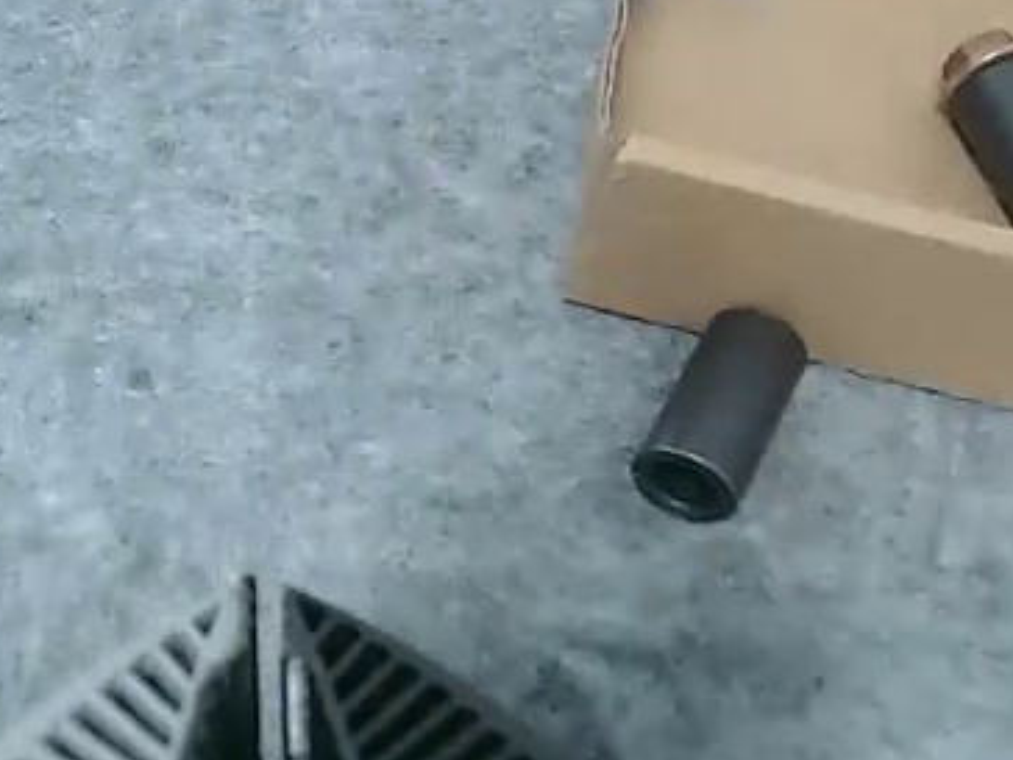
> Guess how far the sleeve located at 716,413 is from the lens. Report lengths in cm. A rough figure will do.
20 centimeters
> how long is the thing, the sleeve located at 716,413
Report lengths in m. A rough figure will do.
0.04 meters
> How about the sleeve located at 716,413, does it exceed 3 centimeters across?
Nope
